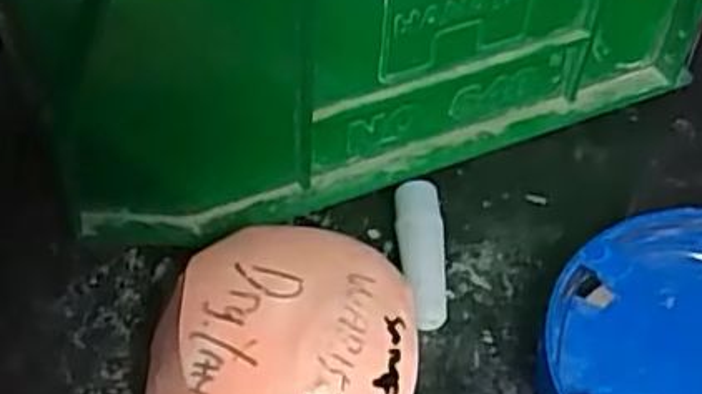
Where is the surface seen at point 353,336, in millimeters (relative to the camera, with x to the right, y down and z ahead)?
(0, 27, 180)

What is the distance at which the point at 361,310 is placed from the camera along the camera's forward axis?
185 millimetres

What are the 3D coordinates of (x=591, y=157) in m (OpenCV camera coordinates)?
(0.063, -0.010, 0.252)

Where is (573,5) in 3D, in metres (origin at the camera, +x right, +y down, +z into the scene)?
(0.052, -0.045, 0.231)

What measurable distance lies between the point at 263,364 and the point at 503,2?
0.102 m

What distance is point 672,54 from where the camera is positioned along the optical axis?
0.257 m

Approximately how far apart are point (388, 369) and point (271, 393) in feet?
0.077

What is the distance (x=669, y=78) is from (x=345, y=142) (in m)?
0.095

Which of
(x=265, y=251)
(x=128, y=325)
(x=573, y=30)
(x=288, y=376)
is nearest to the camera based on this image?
(x=288, y=376)

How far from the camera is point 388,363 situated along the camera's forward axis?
179mm

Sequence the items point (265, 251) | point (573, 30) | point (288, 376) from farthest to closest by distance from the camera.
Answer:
1. point (573, 30)
2. point (265, 251)
3. point (288, 376)

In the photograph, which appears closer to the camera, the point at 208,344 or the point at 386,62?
the point at 208,344

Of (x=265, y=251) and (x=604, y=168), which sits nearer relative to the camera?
(x=265, y=251)

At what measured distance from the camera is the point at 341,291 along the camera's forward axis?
0.615 feet

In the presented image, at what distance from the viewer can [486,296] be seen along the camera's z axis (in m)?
0.219

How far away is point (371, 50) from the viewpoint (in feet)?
0.696

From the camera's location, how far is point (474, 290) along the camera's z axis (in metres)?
0.220

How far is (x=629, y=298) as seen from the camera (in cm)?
21.7

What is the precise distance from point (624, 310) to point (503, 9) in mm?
74

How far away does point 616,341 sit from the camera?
0.687 ft

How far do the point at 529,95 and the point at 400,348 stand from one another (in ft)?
0.310
